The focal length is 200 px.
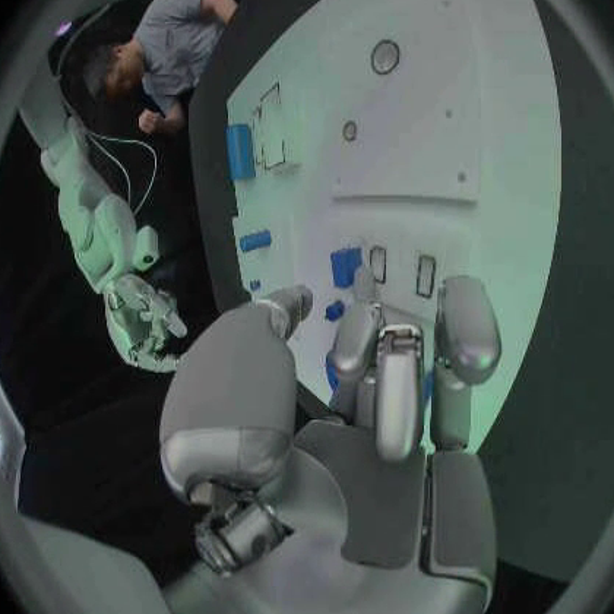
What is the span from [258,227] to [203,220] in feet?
1.093

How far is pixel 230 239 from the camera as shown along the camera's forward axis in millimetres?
373

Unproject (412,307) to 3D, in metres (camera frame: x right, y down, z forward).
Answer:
(0.076, 0.000, 0.130)

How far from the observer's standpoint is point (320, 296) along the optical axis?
212 millimetres

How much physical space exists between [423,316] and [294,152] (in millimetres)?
163

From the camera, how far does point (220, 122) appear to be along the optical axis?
293mm

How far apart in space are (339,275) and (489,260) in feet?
0.335

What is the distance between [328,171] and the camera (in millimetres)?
158

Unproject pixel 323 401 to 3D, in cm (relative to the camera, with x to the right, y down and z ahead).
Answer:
(2.3, 11.0, 27.5)

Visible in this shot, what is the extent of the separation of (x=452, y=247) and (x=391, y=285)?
0.165 feet

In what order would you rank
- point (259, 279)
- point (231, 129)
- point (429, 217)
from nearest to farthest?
point (429, 217) → point (231, 129) → point (259, 279)

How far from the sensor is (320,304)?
21.6cm

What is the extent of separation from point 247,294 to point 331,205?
264mm

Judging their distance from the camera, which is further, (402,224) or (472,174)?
(402,224)

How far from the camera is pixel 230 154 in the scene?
8.67 inches

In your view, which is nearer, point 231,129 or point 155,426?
point 231,129

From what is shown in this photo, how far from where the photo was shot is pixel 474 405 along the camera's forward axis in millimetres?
114

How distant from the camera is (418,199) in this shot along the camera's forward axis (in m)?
0.110

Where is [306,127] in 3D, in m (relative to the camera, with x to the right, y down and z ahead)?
(-0.003, -0.136, 0.160)

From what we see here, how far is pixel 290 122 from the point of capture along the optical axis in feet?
0.522

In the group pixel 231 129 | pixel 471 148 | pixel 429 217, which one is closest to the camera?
pixel 471 148

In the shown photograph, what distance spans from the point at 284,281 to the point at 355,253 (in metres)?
0.121
